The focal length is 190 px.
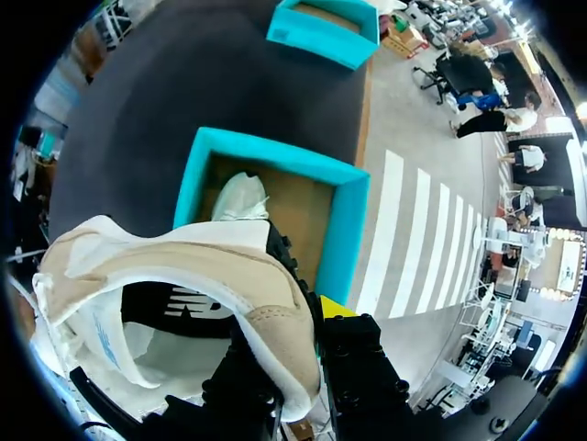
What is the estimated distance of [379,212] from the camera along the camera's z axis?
56.93 inches

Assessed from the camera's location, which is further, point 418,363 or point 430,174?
point 418,363

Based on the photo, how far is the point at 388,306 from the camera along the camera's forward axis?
1564mm

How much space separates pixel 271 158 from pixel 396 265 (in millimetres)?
1556

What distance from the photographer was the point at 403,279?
159.6 centimetres

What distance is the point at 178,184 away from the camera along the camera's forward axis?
0.345m

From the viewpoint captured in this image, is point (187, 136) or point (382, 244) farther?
point (382, 244)

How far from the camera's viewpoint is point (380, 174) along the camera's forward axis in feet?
4.689

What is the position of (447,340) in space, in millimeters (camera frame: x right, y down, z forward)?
(2373, 1928, 2183)

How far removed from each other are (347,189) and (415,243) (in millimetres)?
1569

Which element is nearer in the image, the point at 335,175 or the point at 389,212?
the point at 335,175

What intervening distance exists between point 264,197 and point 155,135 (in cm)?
32.1

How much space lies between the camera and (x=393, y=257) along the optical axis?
1.527m

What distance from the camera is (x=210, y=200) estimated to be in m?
0.367

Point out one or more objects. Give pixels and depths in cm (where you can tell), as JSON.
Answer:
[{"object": "teal cardboard shoebox", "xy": [345, 231], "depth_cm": 36.9}, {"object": "beige suede shoe", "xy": [211, 266]}]

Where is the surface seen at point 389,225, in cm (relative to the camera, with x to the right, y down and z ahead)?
(68.0, -0.4, 149.1)

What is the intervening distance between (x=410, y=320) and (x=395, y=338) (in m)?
0.256

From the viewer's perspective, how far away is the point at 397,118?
1473 millimetres
